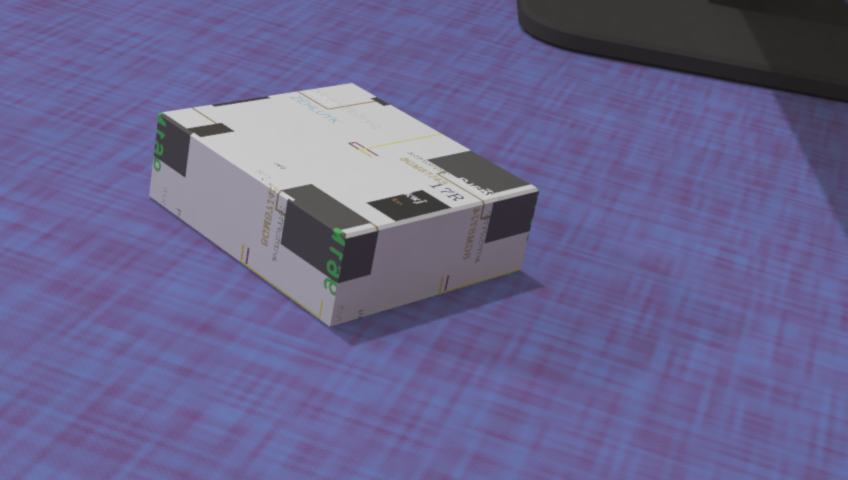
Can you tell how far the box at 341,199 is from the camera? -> Around 39.6 cm.
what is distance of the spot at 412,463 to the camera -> Approximately 34.2 cm.
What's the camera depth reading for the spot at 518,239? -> Around 43.1 cm.
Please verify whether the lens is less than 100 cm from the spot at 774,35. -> yes
